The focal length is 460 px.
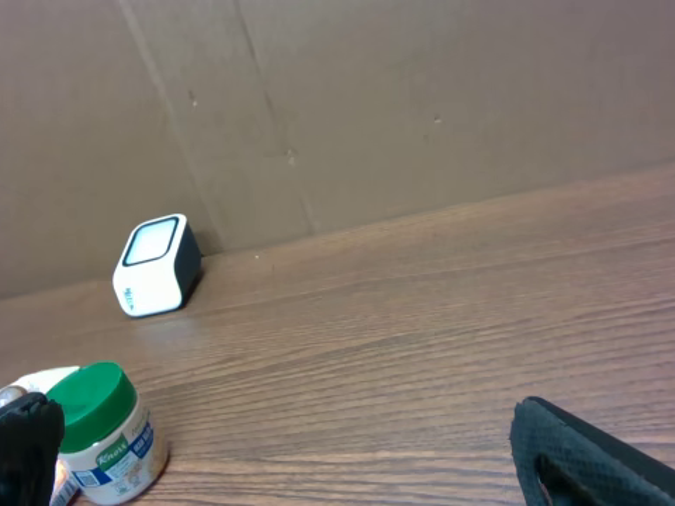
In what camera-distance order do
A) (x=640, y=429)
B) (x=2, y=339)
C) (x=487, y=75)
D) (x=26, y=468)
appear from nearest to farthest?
(x=26, y=468) < (x=640, y=429) < (x=487, y=75) < (x=2, y=339)

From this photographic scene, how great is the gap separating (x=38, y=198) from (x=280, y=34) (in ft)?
1.600

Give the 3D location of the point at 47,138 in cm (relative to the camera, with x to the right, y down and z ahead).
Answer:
(-43.9, -17.3, 64.7)

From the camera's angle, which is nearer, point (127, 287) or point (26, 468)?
point (26, 468)

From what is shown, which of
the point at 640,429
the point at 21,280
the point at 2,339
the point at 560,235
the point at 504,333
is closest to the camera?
the point at 640,429

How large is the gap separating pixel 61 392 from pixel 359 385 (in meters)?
0.222

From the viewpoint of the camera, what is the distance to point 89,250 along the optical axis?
741 mm

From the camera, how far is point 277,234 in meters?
0.670

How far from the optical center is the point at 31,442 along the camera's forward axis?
0.262ft

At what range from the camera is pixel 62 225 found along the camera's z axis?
725mm

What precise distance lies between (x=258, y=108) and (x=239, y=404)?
1.227 feet

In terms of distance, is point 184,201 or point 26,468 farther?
point 184,201

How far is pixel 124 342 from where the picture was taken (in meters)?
0.526

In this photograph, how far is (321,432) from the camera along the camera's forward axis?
332 millimetres

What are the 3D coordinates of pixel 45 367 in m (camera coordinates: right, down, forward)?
(-0.358, 0.141, 0.527)

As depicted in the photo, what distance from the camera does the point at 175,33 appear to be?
54.7 centimetres

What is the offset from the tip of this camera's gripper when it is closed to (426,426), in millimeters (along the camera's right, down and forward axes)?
(68, 83, 220)

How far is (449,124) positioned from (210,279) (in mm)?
369

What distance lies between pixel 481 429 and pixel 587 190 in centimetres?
36.4

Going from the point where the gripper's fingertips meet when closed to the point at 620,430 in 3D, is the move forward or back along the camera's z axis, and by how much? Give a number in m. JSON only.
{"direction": "forward", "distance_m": 0.184}

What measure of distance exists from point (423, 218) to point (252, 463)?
14.97 inches

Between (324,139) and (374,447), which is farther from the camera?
(324,139)

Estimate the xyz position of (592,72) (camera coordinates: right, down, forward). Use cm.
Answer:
(27.7, -19.8, 52.2)

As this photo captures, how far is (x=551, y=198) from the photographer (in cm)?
55.5

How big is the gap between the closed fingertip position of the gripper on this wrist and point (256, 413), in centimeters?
29.3

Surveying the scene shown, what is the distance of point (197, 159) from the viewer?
0.628 metres

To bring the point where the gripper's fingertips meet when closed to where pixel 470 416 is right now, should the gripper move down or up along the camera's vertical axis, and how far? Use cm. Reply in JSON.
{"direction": "down", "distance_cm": 7.4}
